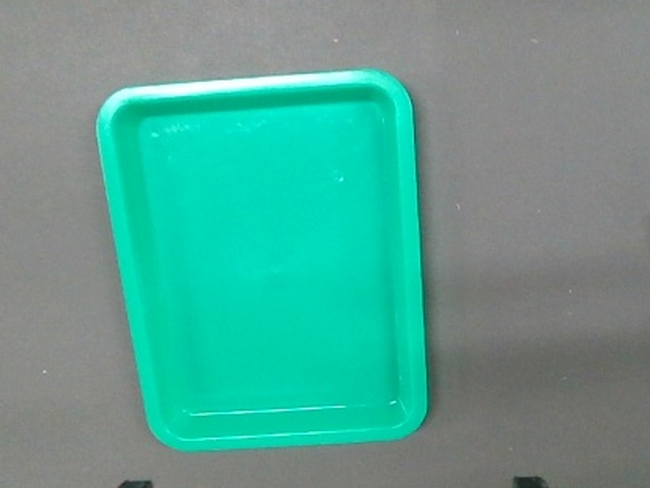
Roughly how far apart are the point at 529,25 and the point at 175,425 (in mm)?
478

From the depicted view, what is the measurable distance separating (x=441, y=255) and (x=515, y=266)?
0.226 feet

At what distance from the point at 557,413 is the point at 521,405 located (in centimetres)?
3.7

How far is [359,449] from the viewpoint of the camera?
592 mm

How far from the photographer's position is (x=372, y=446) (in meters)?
0.591

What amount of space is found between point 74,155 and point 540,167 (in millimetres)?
412

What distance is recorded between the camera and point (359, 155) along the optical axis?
540 mm

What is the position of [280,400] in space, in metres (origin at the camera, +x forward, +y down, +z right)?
(0.589, 0.153, -0.042)

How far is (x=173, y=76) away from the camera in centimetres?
54.4

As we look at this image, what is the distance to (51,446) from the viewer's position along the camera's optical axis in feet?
2.035

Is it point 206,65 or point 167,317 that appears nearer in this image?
point 206,65

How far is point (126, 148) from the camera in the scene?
540 mm

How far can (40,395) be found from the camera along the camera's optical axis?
24.05 inches

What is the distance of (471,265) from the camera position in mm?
550

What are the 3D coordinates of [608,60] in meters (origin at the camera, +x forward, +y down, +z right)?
(0.509, -0.155, 0.240)

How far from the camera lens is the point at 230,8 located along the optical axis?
530 millimetres

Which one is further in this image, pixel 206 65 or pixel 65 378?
pixel 65 378

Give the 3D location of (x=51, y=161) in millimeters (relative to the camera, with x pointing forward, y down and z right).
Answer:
(567, -72, -242)

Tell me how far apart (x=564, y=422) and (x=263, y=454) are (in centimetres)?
29.9

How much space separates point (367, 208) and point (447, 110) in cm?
10.9
